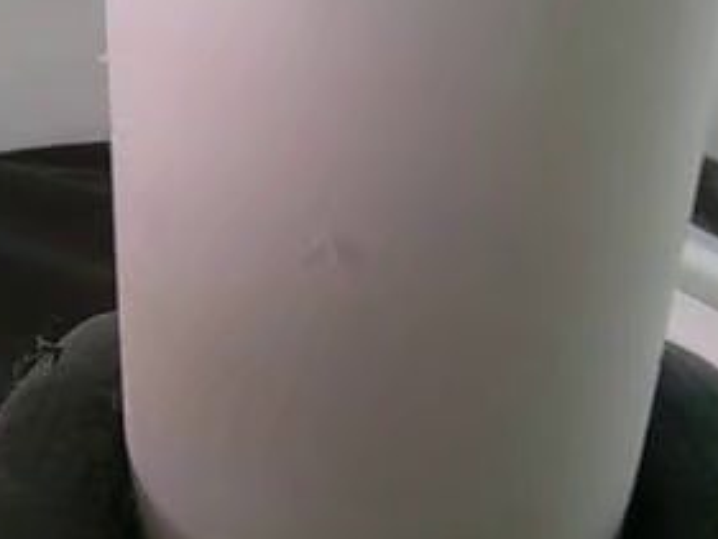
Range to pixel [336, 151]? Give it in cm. 5.6 cm
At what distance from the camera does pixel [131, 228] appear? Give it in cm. 6.4 cm
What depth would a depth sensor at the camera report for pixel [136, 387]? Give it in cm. 6.5 cm
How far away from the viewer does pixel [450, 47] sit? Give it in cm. 5.4 cm
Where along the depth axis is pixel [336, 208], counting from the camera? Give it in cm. 5.6 cm
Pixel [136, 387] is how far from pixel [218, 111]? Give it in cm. 1.9 cm
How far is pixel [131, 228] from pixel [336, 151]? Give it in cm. 1.6 cm
